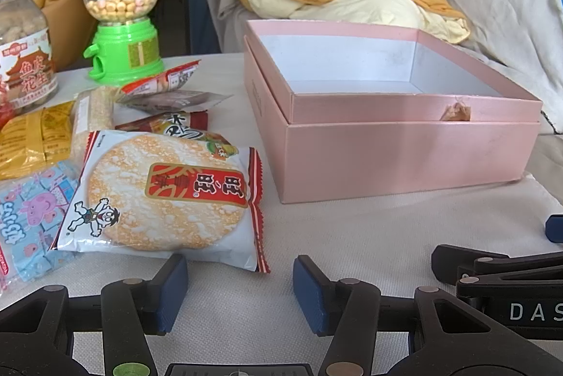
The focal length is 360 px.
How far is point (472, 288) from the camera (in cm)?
10.3
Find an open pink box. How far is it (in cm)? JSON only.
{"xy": [406, 144], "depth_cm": 19.3}
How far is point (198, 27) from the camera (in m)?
1.571
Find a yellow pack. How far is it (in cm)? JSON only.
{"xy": [31, 140], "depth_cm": 23.7}
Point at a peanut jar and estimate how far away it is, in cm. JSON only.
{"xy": [2, 48], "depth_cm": 28.2}
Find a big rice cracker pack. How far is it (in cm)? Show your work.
Pixel: (167, 194)
Edges: (78, 188), (258, 208)
Size in the image = √((258 − 78)² + (208 − 188)²) = 181 px
True size ≈ 9.2 cm
Distance from the camera = focal length × true size ÷ size in the image = 360 × 9.2 ÷ 181 = 18.3 cm
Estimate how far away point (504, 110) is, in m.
0.188
